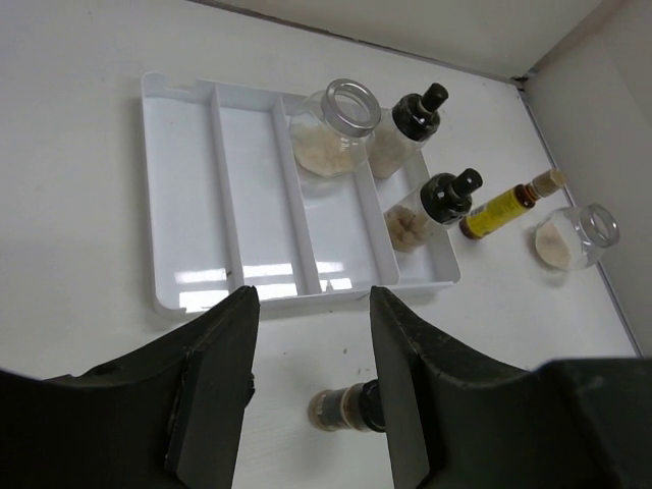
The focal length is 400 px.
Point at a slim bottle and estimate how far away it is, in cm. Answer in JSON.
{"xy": [520, 199], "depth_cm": 52.1}
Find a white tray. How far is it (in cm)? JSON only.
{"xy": [238, 218], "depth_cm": 44.0}
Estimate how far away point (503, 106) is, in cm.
80.9
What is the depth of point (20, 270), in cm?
33.3
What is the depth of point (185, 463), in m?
0.075
